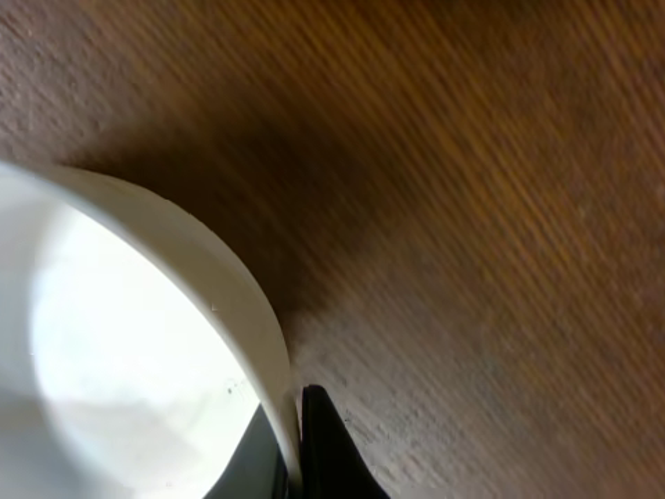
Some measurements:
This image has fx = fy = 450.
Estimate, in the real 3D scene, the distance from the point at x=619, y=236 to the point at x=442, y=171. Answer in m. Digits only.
0.04
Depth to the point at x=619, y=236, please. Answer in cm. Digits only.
10
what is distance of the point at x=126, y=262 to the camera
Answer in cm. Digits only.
10
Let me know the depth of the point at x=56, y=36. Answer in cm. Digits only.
9
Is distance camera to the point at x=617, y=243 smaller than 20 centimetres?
Yes.
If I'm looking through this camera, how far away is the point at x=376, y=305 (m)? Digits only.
0.11
